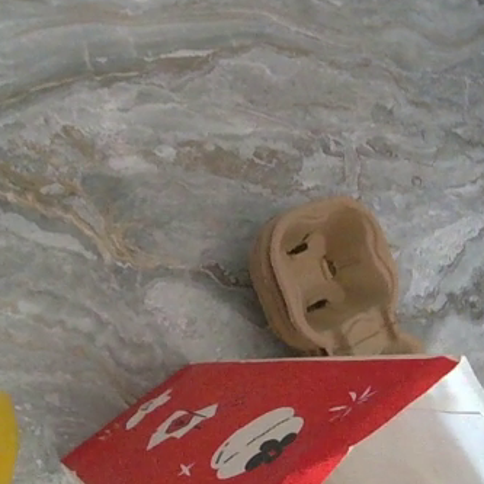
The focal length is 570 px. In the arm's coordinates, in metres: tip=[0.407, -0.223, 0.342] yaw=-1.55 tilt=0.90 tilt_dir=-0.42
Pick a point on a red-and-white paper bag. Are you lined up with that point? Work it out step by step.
Red-and-white paper bag: pixel (236, 448)
Going straight down, the gripper lands at: (25, 412)
Error right in the image ≈ 0.056 m
Error up in the image ≈ -0.011 m
Image right, in the arm's axes = (cos(yaw), sin(yaw)) = (cos(-1.55), sin(-1.55)) = (0.021, -1.000)
Image up, in the arm's axes = (-sin(yaw), cos(yaw)) = (1.000, 0.021)
Move = error right × image right + error up × image up = 0.056 × (0.021, -1.000) + (-0.011) × (1.000, 0.021) = (-0.010, -0.056) m
Goal = tip + move = (0.407, -0.223) + (-0.010, -0.056) = (0.397, -0.279) m
Length of the move = √((-0.010)² + (-0.056)²) = 0.057 m
Lined up (within 0.02 m)? 0.057 ≥ 0.02, so no
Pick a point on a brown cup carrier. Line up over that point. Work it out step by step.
Brown cup carrier: pixel (323, 266)
Going straight down, the gripper lands at: (25, 412)
Error right in the image ≈ 0.209 m
Error up in the image ≈ 0.113 m
Image right, in the arm's axes = (cos(yaw), sin(yaw)) = (cos(-1.55), sin(-1.55)) = (0.021, -1.000)
Image up, in the arm's axes = (-sin(yaw), cos(yaw)) = (1.000, 0.021)
Move = error right × image right + error up × image up = 0.209 × (0.021, -1.000) + 0.113 × (1.000, 0.021) = (0.117, -0.207) m
Goal = tip + move = (0.407, -0.223) + (0.117, -0.207) = (0.524, -0.430) m
Length of the move = √(0.117² + (-0.207)²) = 0.238 m
Lined up already (within 0.02 m)? 0.238 ≥ 0.02, so no
